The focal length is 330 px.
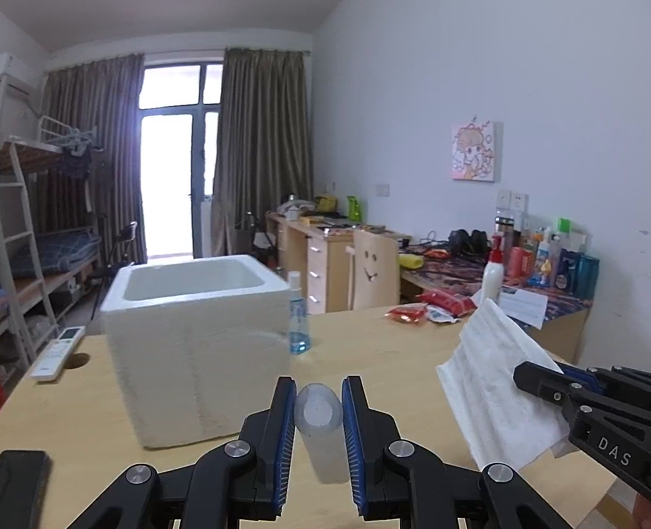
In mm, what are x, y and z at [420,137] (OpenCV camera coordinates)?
(570, -779, 1821)

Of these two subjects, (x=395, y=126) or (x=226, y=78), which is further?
(x=226, y=78)

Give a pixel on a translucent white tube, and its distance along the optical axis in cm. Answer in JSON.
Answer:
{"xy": [318, 410], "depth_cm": 10.5}

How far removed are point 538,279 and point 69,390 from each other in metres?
1.32

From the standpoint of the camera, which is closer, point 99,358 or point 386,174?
point 99,358

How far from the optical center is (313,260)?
2056mm

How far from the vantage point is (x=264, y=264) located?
10.497ft

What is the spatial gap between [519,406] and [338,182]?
9.914 feet

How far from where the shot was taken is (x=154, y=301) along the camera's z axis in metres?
0.25

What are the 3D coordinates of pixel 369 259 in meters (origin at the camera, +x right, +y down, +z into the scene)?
(0.168, -0.018, 1.243)

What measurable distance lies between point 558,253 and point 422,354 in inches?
33.40

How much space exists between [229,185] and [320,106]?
1.34 m

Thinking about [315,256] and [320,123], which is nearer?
[315,256]

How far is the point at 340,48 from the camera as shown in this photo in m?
2.74

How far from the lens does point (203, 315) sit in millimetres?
265

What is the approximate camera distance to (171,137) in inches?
130.05

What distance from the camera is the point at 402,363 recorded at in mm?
482

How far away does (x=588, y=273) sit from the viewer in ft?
2.82
